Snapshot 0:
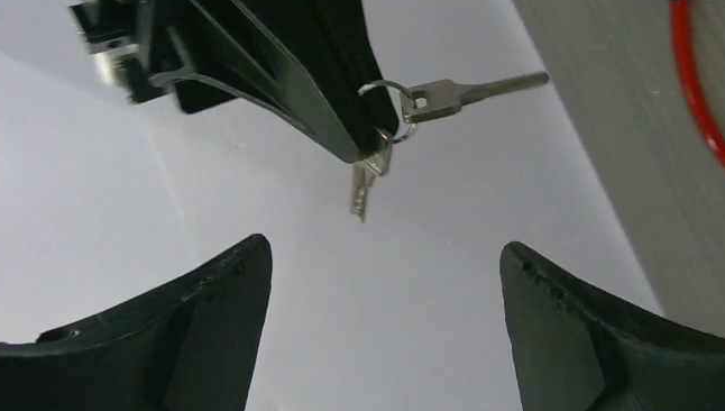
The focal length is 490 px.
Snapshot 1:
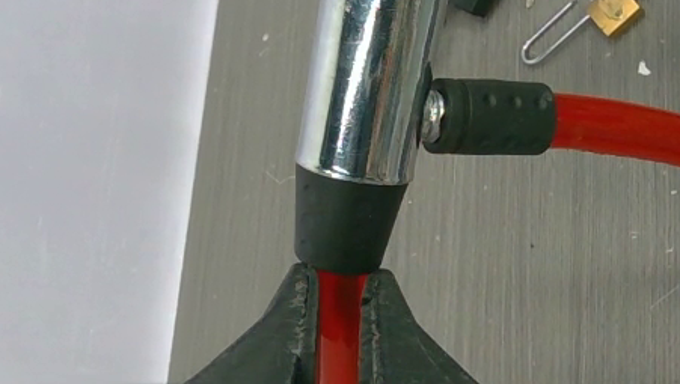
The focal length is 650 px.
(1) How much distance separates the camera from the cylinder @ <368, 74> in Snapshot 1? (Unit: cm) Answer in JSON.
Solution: {"value_cm": 12.2}
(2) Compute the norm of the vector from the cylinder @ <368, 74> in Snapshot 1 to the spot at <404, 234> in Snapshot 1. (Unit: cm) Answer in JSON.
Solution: {"value_cm": 40.6}
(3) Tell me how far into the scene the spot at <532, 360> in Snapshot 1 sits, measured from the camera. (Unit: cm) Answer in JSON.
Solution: {"value_cm": 42.2}
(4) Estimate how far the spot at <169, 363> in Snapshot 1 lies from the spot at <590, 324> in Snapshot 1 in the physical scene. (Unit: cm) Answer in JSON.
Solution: {"value_cm": 49.7}
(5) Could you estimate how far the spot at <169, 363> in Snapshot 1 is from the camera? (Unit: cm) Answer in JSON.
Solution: {"value_cm": 73.6}
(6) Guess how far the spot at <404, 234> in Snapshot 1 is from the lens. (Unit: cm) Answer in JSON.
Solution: {"value_cm": 52.1}
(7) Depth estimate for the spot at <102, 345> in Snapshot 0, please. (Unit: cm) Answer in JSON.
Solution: {"value_cm": 6.9}
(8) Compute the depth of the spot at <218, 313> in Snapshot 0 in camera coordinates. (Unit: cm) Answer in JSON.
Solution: {"value_cm": 10.5}
